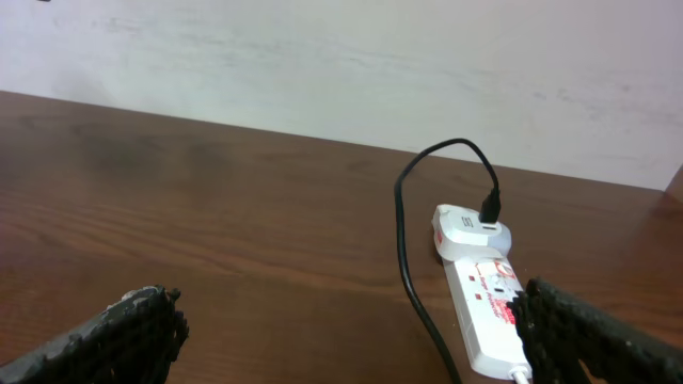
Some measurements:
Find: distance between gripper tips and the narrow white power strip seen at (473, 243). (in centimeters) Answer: 28.2 centimeters away.
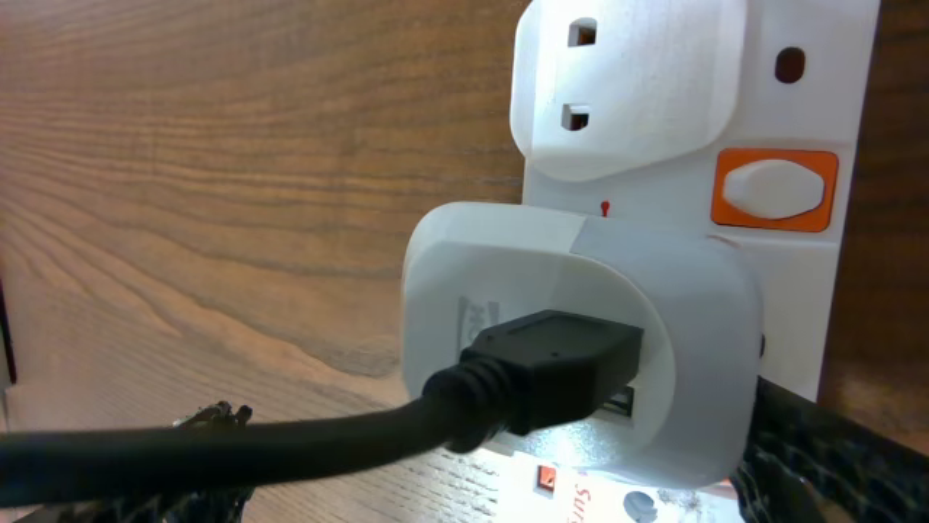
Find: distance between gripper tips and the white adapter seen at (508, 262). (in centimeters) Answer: 3.7 centimeters away.
